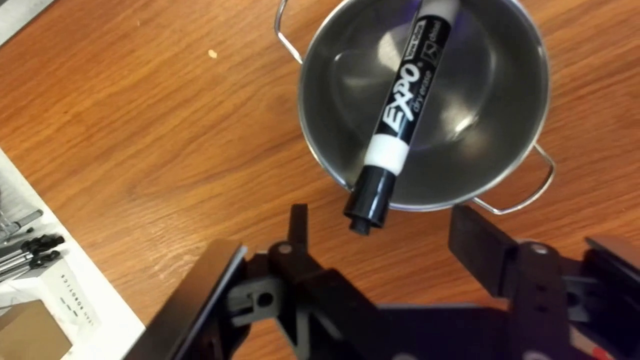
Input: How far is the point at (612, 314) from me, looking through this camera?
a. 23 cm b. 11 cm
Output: b
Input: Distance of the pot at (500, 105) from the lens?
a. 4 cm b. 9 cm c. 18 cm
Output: c
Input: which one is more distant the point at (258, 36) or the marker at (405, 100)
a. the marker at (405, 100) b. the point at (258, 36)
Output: b
